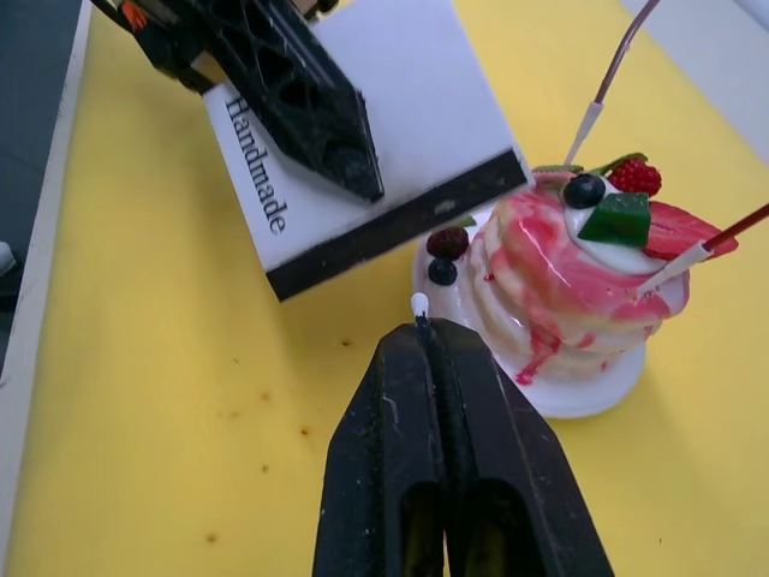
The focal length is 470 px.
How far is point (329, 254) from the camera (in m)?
0.14
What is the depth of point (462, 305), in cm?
22.2
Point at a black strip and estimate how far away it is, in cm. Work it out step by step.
Pixel: (500, 174)
Endpoints: (272, 288), (520, 165)
Apparent size = √((520 - 272)² + (288 - 165)²) = 277 px
Real size ≈ 8.2 cm
Depth = focal length × real size / apparent size = 470 × 8.2 / 277 = 13.9 cm
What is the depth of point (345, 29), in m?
0.14
